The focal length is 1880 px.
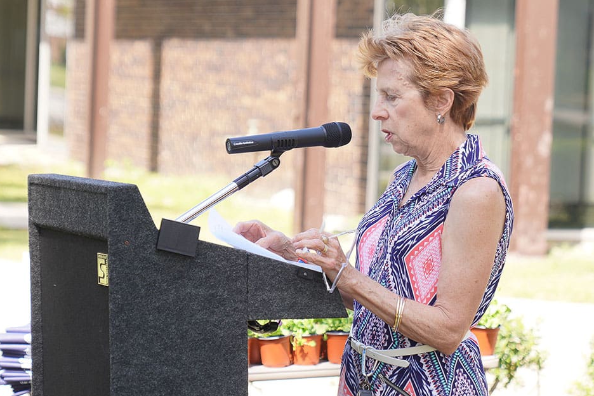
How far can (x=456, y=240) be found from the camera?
437 cm

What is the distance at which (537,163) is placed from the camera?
1739 centimetres

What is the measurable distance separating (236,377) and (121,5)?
26469 millimetres

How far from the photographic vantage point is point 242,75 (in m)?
25.6

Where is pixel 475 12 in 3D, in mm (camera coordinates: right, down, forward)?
(1810, -1887, 19076)

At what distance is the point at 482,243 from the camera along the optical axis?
4.35 metres

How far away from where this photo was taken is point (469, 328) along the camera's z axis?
4.51 metres

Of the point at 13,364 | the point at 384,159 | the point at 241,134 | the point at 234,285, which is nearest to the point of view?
the point at 234,285

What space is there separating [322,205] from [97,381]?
46.0ft

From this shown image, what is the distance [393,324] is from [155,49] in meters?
24.7

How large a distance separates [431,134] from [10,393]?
11.1ft

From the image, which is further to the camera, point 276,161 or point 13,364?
point 13,364

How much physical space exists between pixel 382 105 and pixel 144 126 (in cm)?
2481

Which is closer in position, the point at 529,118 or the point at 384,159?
the point at 529,118

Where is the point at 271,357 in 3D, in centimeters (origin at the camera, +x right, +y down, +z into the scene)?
(-10, 64, 752)

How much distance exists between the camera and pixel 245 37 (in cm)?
2541

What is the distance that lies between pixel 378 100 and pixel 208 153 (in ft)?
73.2

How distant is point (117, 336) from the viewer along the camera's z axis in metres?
3.81

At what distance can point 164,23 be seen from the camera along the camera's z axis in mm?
28408

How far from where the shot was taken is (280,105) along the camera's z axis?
80.1ft

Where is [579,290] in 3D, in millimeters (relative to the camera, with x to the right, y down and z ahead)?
(2282, 745, 15127)

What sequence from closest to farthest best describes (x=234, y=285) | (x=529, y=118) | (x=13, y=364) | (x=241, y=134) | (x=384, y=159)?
(x=234, y=285) → (x=13, y=364) → (x=529, y=118) → (x=384, y=159) → (x=241, y=134)

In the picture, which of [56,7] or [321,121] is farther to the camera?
[56,7]
